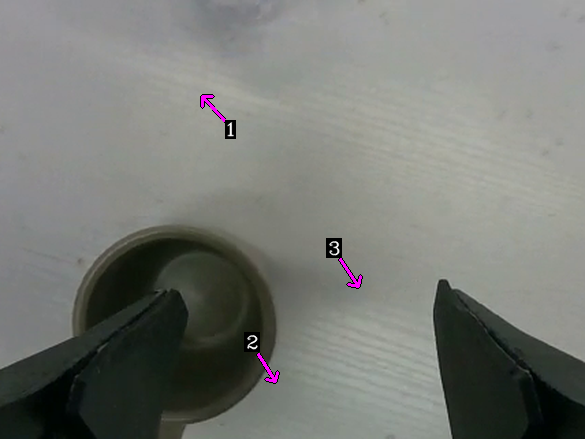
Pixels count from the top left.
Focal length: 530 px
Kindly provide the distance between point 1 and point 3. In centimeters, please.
10.2 cm
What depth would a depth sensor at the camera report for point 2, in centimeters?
22.7 cm
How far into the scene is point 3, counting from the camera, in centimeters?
22.4 cm
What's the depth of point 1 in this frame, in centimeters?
22.3 cm
